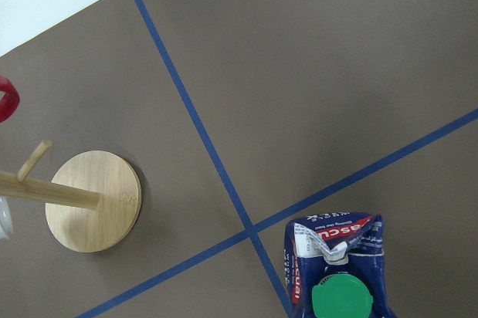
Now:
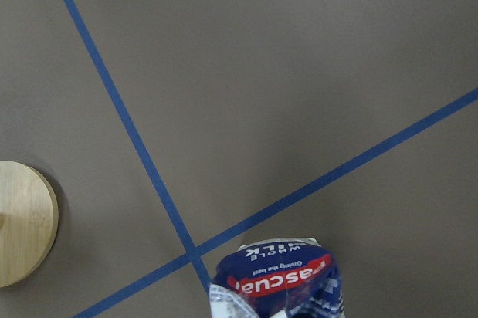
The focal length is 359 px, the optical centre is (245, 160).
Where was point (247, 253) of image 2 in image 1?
[308, 218]
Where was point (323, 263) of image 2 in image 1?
[368, 220]
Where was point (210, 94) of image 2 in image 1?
[266, 100]
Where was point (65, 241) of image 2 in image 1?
[146, 217]
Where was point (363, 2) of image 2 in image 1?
[397, 24]
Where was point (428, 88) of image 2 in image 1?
[453, 97]
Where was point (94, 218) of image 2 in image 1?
[170, 199]
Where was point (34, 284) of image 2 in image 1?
[120, 251]
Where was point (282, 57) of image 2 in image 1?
[327, 70]
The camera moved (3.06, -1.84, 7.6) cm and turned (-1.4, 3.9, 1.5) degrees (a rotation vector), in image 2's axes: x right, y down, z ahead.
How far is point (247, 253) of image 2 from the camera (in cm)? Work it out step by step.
Match in image 1: (308, 218)
Lens distortion: small
Corrected for the turn = (308, 218) rotated by (1.4, -3.9, -1.5) degrees = (284, 207)
Parallax in y = 207 − 253 = -46 px
Pixels from centre = 207 − 160 = 47 px
Depth = (focal length × move down − pixels from centre × move ahead) ÷ parallax = (359 × (-1.84) − 47 × 7.6) ÷ (-46) = (-660.56 − 357.2) ÷ (-46) = -1017.76 ÷ (-46) = 22.1 cm
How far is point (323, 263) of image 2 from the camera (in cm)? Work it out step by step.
Match in image 1: (368, 220)
Lens distortion: small
Corrected for the turn = (368, 220) rotated by (1.4, -3.9, -1.5) degrees = (342, 207)
Parallax in y = 207 − 263 = -56 px
Pixels from centre = 207 − 160 = 47 px
Depth = (focal length × move down − pixels from centre × move ahead) ÷ parallax = (359 × (-1.84) − 47 × 7.6) ÷ (-56) = (-660.56 − 357.2) ÷ (-56) = -1017.76 ÷ (-56) = 18.2 cm
